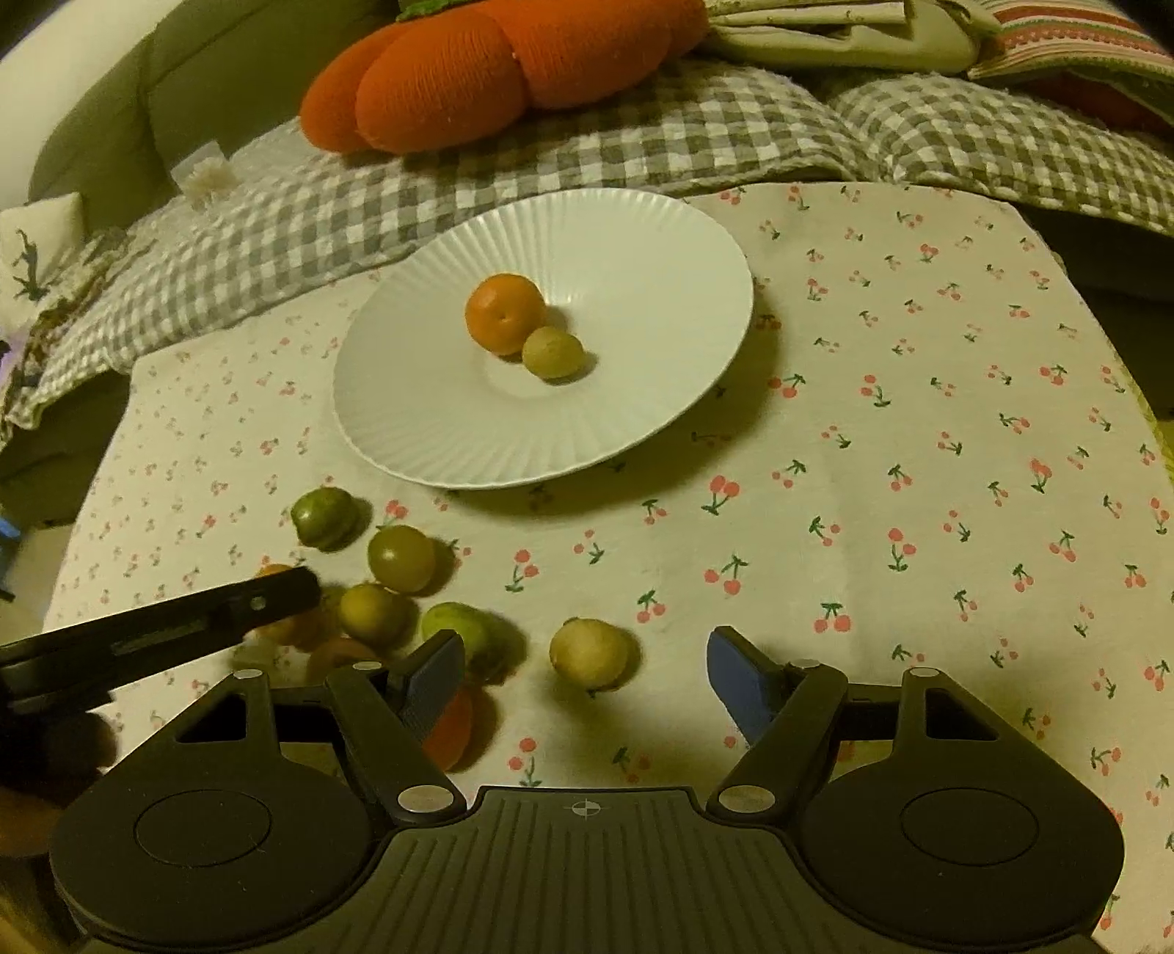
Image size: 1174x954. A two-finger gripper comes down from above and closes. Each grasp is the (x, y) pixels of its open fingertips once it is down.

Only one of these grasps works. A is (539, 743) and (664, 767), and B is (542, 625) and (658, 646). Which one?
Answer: B

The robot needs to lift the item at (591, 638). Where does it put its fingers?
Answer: [[591, 602], [593, 718]]

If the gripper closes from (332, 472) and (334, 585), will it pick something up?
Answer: Yes

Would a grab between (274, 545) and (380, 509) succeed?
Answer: No

